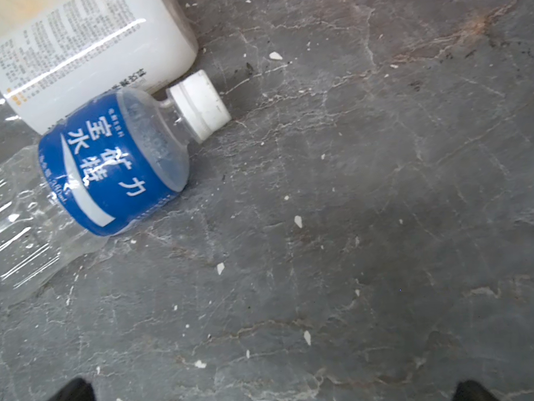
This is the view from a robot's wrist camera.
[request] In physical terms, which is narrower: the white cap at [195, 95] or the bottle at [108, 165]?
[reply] white cap
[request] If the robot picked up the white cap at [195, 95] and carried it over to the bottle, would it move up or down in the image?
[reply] down
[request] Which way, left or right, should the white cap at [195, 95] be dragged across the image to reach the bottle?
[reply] left
